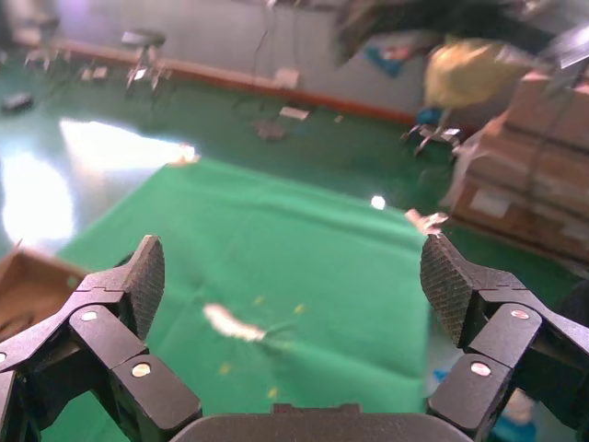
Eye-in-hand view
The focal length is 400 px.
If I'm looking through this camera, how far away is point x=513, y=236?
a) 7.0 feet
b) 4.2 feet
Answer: a
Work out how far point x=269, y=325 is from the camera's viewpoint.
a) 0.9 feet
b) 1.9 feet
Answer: b
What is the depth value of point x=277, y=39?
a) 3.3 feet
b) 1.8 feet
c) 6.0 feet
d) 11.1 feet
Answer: d
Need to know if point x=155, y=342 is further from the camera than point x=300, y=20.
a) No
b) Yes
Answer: a
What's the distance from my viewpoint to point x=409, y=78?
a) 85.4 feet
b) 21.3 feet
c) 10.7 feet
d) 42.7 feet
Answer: c
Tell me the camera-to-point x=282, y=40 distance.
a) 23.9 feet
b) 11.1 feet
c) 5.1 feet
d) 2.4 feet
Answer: b
